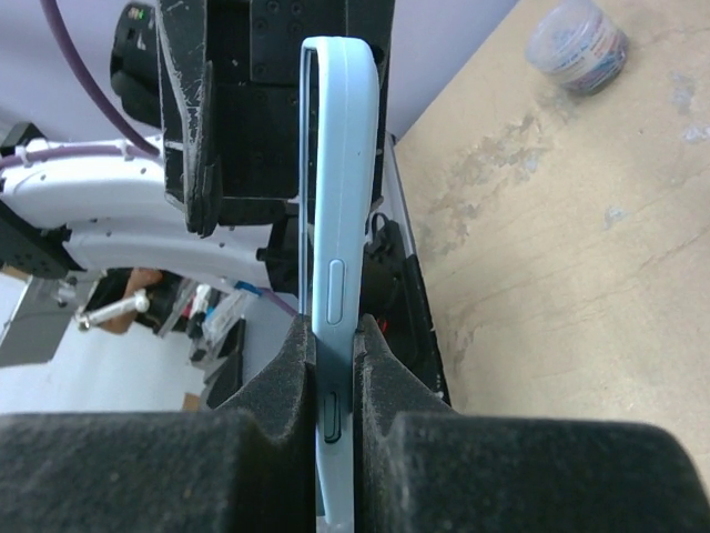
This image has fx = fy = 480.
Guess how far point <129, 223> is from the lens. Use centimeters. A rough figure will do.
Around 42 cm
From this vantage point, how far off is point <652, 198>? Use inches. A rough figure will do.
Around 13 in
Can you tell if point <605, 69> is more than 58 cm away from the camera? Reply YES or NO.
NO
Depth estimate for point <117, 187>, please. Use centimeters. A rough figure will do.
Around 37 cm
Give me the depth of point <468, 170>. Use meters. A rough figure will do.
Around 0.50 m
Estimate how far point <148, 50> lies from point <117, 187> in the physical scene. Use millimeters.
Around 140 mm
